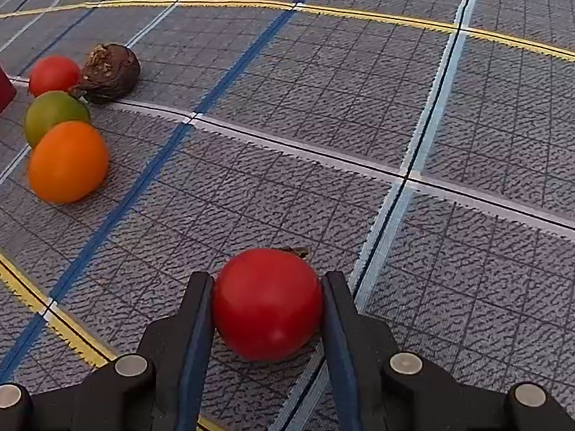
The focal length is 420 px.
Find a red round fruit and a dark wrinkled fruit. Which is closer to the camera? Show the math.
Red round fruit: at (266, 300), depth ≈ 9.9 cm
Dark wrinkled fruit: at (110, 74), depth ≈ 22.0 cm
Comparison: 9.9 < 22.0
Answer: red round fruit
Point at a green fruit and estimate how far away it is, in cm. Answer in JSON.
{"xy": [53, 108], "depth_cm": 18.8}
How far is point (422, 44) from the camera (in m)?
0.201
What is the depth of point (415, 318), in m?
0.117
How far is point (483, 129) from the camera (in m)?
0.157
